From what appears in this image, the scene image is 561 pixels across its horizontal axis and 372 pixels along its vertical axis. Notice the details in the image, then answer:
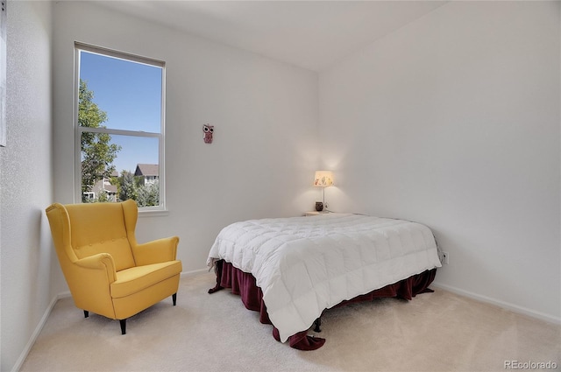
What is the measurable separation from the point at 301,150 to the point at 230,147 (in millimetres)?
1241

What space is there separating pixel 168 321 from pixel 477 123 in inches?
131

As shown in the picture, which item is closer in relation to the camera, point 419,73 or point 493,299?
point 493,299

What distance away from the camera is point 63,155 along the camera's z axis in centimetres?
264

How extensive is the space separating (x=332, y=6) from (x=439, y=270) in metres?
3.03

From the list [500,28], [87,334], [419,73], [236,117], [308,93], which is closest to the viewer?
[87,334]

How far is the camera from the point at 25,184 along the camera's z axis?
1.83 m

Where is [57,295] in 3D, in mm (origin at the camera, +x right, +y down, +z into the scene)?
(-2157, 1060, 2602)

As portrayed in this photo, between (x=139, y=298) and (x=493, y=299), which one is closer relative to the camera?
(x=139, y=298)

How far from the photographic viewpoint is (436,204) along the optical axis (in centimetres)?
293

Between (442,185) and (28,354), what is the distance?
3706 mm

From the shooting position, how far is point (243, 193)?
3.74 m

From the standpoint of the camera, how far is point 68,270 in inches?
81.1

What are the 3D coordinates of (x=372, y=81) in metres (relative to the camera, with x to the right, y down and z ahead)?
(1.24, -1.42, 3.65)

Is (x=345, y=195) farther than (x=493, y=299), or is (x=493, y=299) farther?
(x=345, y=195)

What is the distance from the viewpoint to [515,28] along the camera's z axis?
7.83ft

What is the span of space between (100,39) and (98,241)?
2.09 m

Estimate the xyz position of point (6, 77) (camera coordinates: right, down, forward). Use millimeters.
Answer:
(-1561, -619, 1533)

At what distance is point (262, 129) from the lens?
393 cm

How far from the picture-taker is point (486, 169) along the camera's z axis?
2.55 m

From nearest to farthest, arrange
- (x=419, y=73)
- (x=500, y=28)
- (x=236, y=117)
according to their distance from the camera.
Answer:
(x=500, y=28)
(x=419, y=73)
(x=236, y=117)

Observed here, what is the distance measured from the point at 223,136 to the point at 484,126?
2893 millimetres

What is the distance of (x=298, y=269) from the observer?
6.04 ft
